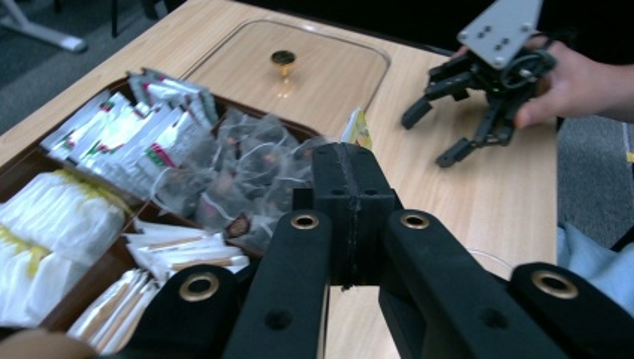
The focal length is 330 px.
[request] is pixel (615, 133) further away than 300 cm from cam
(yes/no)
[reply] no
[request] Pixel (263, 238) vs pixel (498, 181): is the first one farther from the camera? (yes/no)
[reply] no
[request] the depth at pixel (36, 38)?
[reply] 169.3 cm
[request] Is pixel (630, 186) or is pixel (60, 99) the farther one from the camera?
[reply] pixel (630, 186)
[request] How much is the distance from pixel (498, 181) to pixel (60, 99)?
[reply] 54.2 cm
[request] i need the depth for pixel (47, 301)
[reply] 24.3 cm
